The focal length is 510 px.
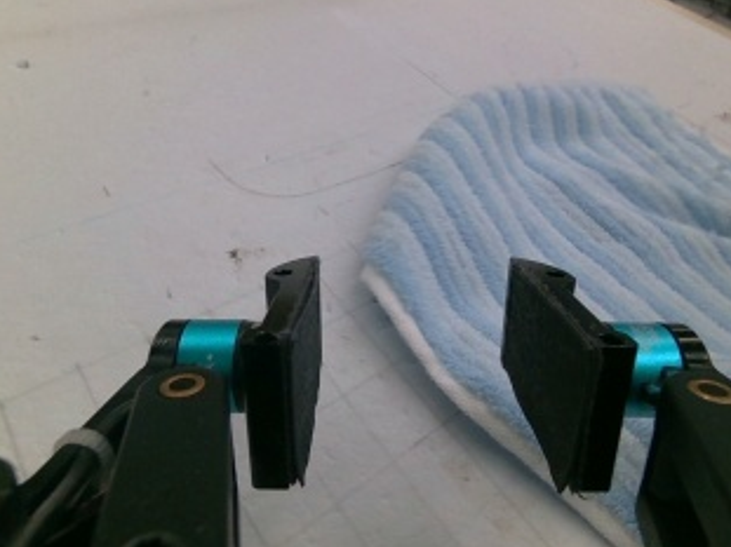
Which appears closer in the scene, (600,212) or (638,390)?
(638,390)

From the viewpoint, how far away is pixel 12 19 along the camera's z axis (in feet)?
0.86

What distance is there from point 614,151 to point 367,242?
0.15 m

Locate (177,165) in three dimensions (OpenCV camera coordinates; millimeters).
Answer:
(-77, -44, 209)

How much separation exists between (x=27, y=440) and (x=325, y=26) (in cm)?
28.0

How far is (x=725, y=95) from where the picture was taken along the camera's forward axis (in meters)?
0.36

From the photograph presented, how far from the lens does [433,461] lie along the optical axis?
0.472 ft

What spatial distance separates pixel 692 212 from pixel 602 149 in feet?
0.17

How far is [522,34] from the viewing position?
14.41 inches

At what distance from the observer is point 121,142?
0.21 metres

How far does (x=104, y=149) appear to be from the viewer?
0.683 ft

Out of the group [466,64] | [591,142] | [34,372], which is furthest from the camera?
[466,64]

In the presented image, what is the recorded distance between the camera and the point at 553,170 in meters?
0.24

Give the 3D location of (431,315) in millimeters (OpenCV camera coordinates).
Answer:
(22, 14, 169)

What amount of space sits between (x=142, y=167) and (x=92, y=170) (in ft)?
0.06

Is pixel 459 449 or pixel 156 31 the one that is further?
pixel 156 31

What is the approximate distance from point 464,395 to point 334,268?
6.6 cm

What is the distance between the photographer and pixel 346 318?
172 mm

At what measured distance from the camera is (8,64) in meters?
0.24

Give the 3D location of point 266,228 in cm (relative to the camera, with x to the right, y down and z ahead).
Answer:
(-3.7, -1.7, 19.4)

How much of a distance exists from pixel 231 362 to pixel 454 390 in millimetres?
89

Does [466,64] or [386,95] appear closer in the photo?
[386,95]

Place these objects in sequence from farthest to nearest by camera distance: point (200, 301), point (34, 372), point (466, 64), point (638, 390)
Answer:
1. point (466, 64)
2. point (200, 301)
3. point (34, 372)
4. point (638, 390)
